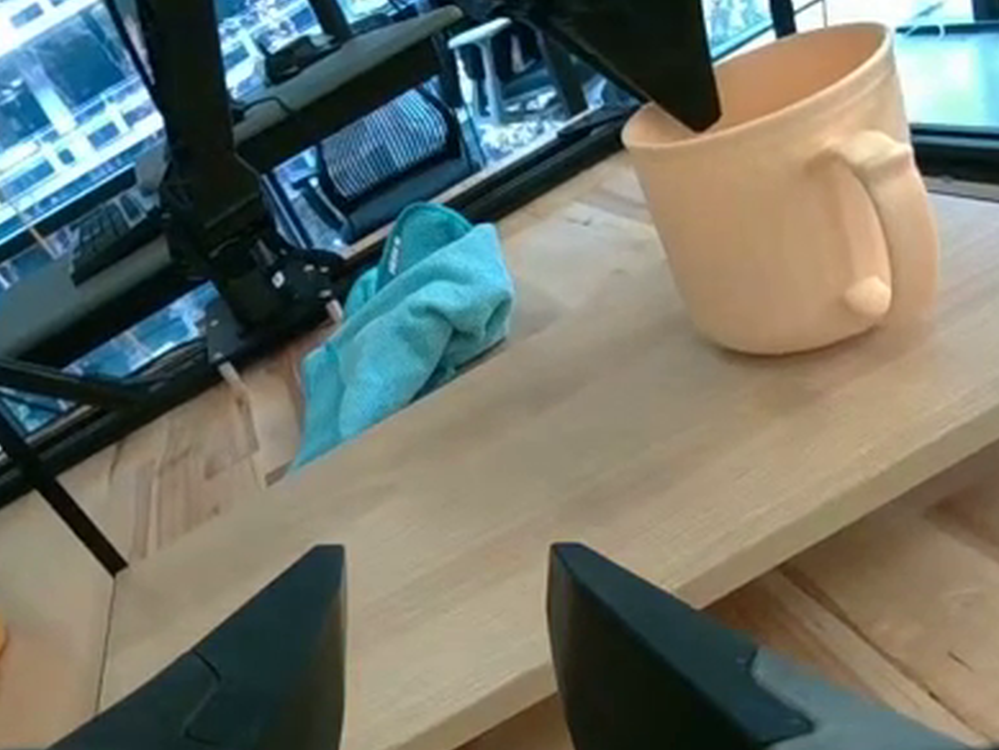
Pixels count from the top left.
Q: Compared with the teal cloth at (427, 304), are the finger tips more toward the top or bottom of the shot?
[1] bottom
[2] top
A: 1
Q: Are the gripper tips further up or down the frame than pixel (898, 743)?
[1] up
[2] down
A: 1
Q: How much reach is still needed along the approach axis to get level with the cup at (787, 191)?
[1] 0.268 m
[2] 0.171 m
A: 2
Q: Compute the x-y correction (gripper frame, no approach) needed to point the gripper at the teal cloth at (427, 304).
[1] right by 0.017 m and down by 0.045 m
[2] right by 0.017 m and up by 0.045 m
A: 1
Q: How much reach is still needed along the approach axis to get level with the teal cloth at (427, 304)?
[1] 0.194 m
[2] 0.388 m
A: 2
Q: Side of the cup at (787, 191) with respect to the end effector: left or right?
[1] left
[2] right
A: 2
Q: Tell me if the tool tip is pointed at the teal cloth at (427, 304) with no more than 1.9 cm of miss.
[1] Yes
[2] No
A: 2
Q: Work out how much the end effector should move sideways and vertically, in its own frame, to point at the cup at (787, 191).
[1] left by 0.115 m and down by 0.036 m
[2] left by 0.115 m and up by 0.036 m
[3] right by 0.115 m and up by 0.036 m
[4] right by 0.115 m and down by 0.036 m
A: 3
